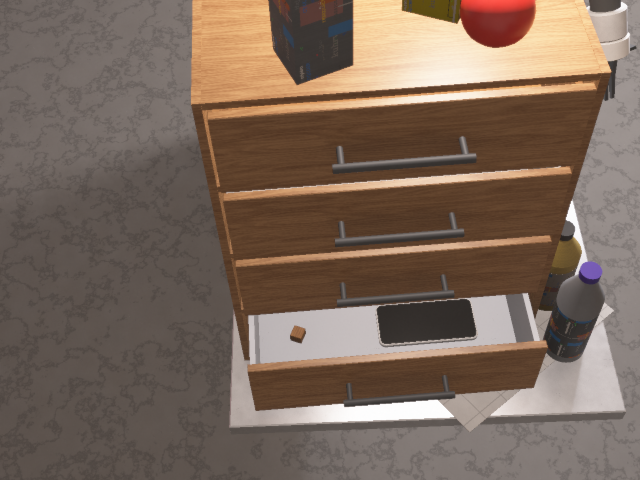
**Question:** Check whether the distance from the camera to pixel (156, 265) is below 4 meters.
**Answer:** yes

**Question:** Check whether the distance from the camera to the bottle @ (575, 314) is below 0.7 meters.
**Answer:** no

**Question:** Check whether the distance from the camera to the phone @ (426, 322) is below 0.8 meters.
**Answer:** no

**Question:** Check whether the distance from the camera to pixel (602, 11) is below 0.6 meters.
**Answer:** no

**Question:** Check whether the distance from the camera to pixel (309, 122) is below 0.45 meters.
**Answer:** no

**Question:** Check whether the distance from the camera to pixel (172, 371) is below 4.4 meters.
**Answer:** yes

